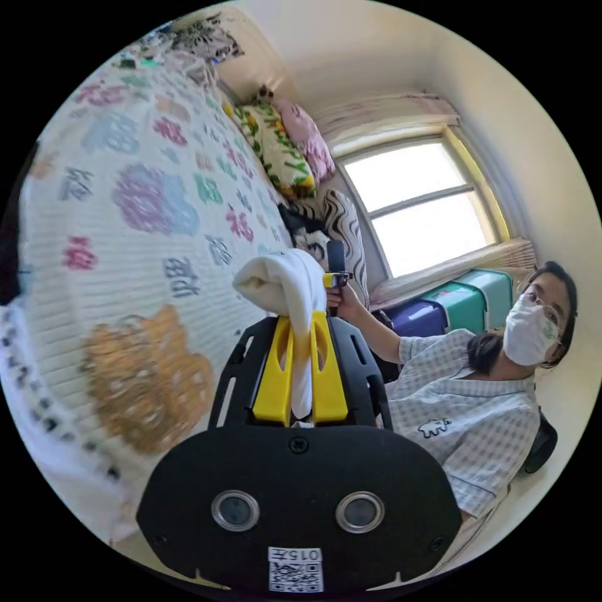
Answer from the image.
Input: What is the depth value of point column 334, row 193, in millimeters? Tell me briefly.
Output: The depth of point column 334, row 193 is 1116 millimeters.
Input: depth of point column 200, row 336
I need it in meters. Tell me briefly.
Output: Looking through the camera, point column 200, row 336 is about 0.243 meters away.
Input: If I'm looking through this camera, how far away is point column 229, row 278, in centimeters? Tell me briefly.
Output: Point column 229, row 278 lies at roughly 35.8 centimeters from the camera.
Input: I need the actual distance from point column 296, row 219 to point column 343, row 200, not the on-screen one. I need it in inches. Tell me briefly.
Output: The straight-line distance between point column 296, row 219 and point column 343, row 200 is 17.1 inches.
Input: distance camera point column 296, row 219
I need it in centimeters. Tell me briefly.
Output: Point column 296, row 219 is at a depth of 96.3 centimeters.
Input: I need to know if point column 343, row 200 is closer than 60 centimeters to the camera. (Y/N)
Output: N.
